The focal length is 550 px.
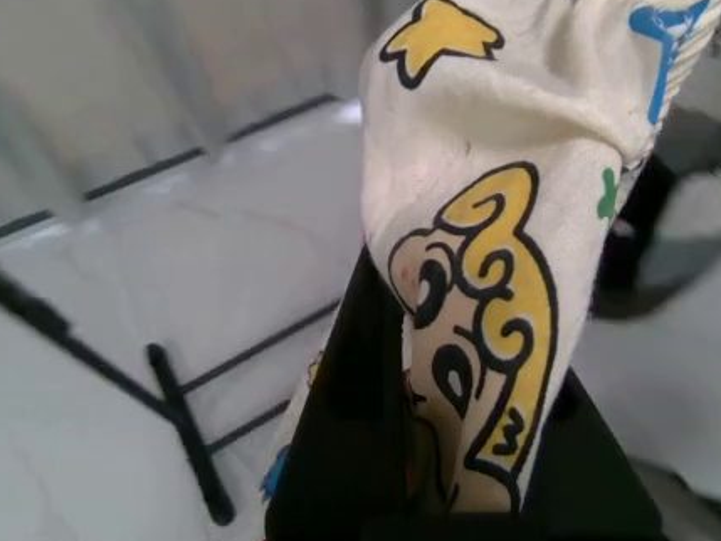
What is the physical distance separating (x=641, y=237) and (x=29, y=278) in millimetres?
1330

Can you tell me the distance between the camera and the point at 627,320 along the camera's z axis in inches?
43.78

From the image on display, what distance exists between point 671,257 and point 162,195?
1174 mm

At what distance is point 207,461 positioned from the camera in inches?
41.19

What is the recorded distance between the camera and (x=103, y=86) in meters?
1.25

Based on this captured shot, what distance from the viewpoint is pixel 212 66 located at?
4.351 feet

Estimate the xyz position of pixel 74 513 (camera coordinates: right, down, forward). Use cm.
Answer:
(-54.1, 46.1, 104.9)

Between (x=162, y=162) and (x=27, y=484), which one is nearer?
(x=27, y=484)

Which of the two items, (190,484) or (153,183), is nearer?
(190,484)

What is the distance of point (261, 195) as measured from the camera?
1.39m

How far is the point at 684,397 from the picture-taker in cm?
104.1

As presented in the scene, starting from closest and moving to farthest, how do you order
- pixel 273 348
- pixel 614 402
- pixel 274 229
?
pixel 614 402
pixel 273 348
pixel 274 229

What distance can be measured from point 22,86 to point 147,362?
645 mm

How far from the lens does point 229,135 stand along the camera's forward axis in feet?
4.79

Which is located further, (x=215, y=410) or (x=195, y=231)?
(x=195, y=231)

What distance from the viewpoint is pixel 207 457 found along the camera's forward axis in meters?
1.05

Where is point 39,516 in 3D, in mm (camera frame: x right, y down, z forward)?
(-609, 468, 1052)

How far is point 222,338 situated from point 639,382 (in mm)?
870

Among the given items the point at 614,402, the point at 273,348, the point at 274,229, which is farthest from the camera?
the point at 274,229

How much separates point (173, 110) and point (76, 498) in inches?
35.05

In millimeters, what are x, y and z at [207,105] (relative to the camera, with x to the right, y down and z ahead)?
(-379, -413, 1362)

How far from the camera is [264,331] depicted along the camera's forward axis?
1.20 metres

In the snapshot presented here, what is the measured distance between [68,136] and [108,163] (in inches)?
4.56
